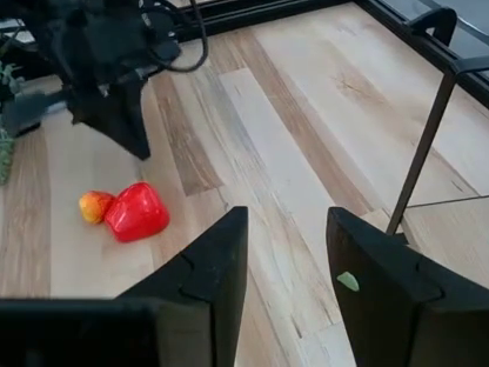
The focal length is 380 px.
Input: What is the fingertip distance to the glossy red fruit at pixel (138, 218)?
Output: 263 mm
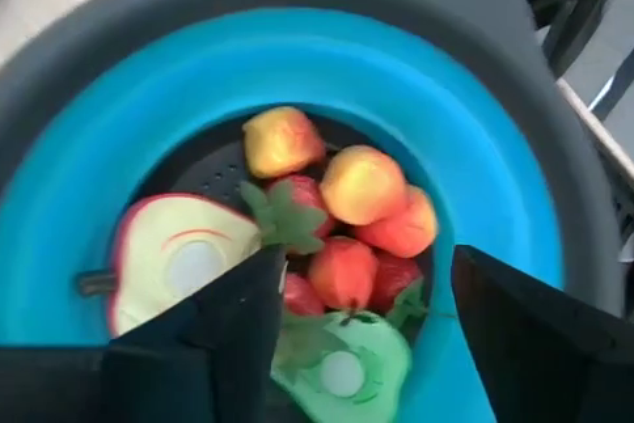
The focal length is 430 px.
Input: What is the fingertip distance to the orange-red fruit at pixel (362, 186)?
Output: 51 mm
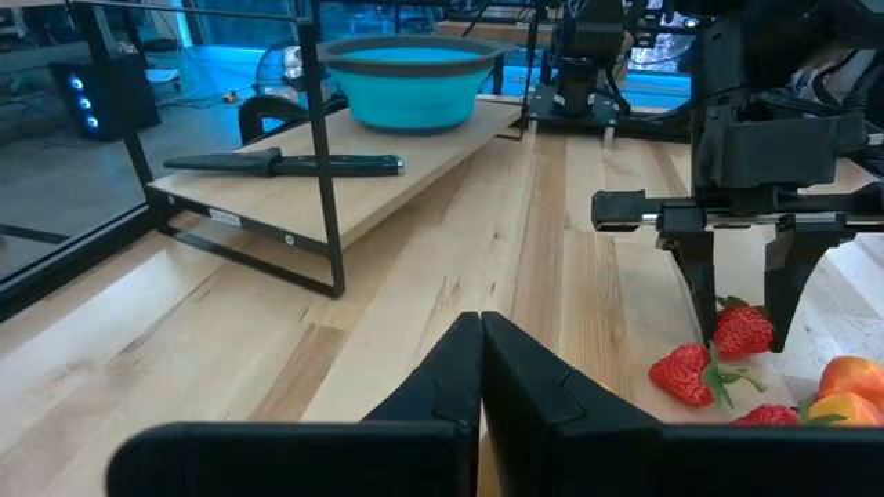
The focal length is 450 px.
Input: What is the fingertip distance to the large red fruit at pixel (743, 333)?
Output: 231 mm
